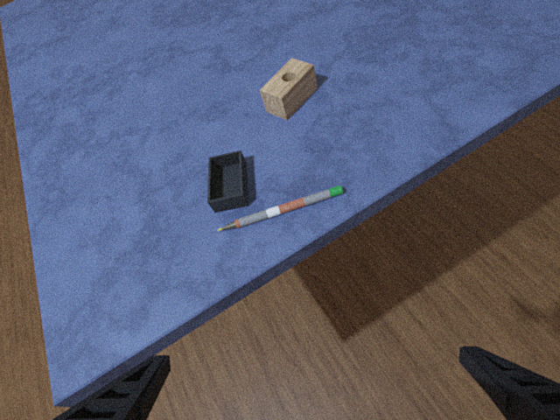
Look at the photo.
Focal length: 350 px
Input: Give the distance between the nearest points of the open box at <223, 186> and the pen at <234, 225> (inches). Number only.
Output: 0.7
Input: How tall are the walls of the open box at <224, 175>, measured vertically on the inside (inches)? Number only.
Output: 0.8
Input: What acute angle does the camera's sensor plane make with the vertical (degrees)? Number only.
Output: 56
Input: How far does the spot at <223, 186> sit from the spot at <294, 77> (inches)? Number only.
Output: 6.8
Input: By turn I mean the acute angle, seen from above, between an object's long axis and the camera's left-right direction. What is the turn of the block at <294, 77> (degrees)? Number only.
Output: 51
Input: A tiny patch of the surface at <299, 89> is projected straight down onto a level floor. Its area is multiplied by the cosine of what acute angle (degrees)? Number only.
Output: 90
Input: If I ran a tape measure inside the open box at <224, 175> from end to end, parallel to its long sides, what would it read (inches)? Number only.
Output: 2.4
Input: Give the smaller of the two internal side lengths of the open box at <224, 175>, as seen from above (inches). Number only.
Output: 1.4
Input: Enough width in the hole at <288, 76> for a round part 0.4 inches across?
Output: Yes
